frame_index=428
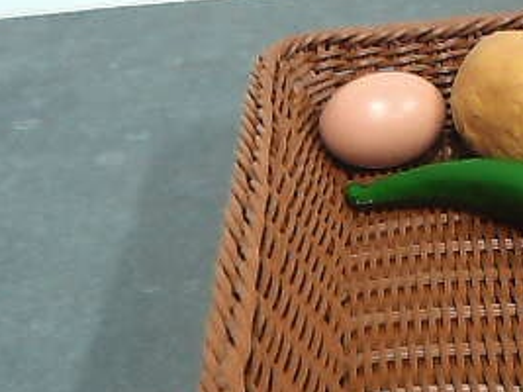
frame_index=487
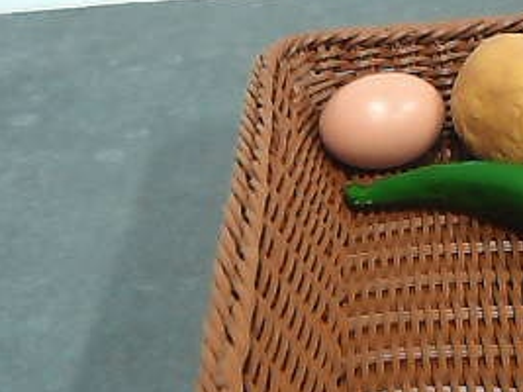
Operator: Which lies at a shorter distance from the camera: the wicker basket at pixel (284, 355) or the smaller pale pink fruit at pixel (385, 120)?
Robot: the wicker basket
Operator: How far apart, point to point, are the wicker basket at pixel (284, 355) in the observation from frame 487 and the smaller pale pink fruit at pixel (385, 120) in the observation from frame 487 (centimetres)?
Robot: 16.4 centimeters
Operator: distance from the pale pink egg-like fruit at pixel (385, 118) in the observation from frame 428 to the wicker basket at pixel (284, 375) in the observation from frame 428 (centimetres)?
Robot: 17.4 centimeters
